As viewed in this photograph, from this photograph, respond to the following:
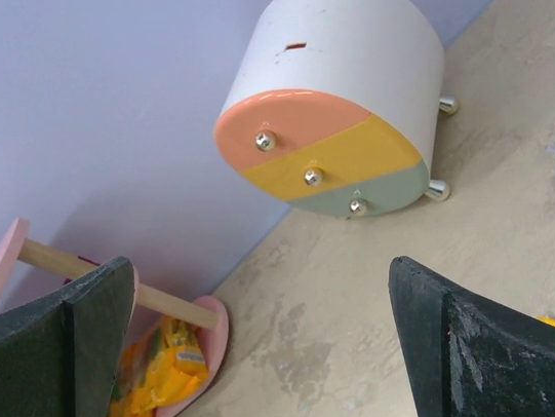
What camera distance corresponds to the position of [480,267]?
450 mm

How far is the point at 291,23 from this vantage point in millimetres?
458

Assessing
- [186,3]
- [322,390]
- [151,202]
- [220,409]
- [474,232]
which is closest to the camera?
[474,232]

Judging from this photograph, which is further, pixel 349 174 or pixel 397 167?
pixel 349 174

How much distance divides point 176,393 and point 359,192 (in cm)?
40.5

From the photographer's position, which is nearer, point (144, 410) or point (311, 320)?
point (311, 320)

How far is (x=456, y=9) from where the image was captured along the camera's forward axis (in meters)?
0.63

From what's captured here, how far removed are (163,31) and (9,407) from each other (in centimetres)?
60.0

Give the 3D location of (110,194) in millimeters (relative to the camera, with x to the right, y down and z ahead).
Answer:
(-273, -22, 719)

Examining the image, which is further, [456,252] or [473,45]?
[473,45]

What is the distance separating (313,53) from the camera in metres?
0.42

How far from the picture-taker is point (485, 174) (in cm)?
49.5

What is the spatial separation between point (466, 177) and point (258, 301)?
36.7cm

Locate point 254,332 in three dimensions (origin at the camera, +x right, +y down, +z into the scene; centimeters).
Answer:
(-3.5, 19.1, 68.4)

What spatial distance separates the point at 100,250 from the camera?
77.6 centimetres

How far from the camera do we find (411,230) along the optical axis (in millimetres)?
540

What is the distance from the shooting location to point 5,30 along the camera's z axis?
567 mm

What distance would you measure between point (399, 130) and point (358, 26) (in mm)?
112

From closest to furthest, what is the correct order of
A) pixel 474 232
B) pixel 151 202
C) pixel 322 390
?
pixel 474 232 < pixel 322 390 < pixel 151 202

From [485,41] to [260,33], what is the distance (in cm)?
30.5

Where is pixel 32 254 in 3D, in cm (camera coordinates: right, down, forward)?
(-32.0, 6.0, 56.8)

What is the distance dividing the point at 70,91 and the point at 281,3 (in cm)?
32.8

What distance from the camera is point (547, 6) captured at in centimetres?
53.5
